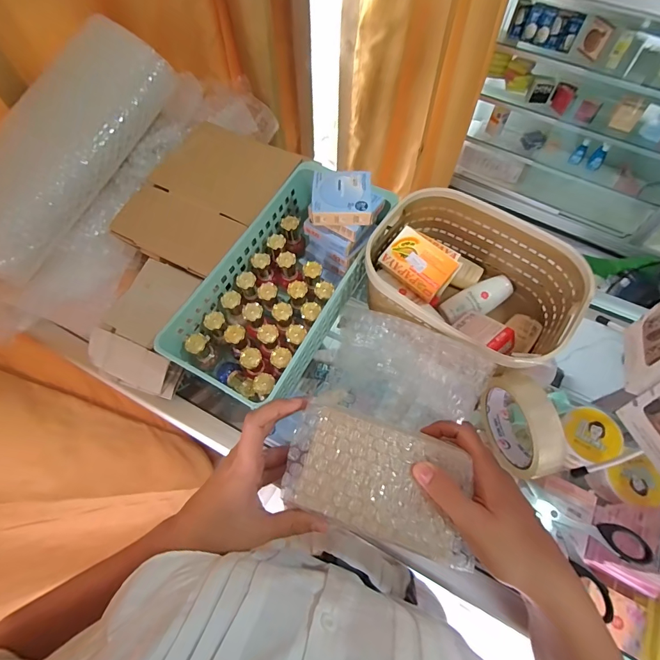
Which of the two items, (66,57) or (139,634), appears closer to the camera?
(139,634)

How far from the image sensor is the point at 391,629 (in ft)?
0.802

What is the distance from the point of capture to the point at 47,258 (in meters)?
0.457

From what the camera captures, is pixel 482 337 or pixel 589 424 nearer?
pixel 482 337

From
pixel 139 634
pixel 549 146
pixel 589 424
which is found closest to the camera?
pixel 139 634

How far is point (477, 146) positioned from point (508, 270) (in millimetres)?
1535

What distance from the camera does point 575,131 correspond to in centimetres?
146.7

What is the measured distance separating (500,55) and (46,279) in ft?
5.734

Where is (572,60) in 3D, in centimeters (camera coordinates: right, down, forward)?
(85.4, -95.1, 130.9)

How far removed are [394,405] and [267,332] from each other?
0.163 metres

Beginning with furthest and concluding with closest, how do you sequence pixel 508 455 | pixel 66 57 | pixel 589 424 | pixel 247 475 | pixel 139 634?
pixel 589 424 > pixel 66 57 > pixel 508 455 > pixel 247 475 > pixel 139 634

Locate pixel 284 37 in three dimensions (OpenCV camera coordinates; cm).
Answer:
(-7.7, -49.5, 62.8)

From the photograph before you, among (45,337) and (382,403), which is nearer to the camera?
(382,403)

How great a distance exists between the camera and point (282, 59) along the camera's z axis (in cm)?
66.3

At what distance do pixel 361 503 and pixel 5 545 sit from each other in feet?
1.983

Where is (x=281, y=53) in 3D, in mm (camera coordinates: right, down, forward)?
(-85, -487, 653)

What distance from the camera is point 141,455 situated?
2.933ft

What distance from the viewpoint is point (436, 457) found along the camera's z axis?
12.35 inches

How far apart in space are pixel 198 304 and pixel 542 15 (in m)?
1.591

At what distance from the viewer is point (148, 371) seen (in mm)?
410

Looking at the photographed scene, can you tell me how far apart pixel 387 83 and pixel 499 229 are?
727mm

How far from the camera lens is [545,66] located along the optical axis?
1.374 metres

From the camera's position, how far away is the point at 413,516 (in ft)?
0.968
